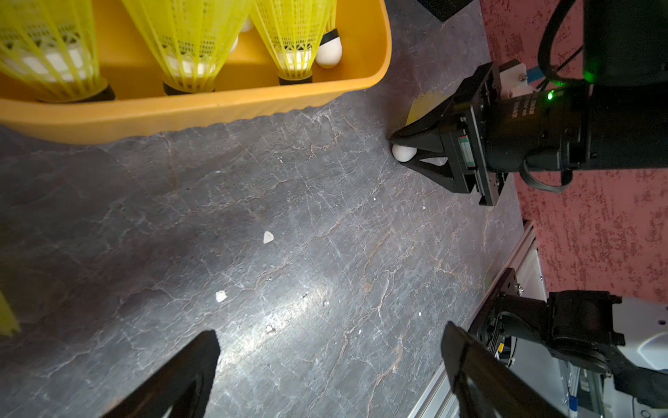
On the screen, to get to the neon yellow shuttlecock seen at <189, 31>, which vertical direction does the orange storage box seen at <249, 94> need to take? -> up
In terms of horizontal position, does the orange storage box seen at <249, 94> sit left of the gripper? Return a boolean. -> true
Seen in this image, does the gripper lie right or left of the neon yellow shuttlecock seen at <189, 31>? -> right
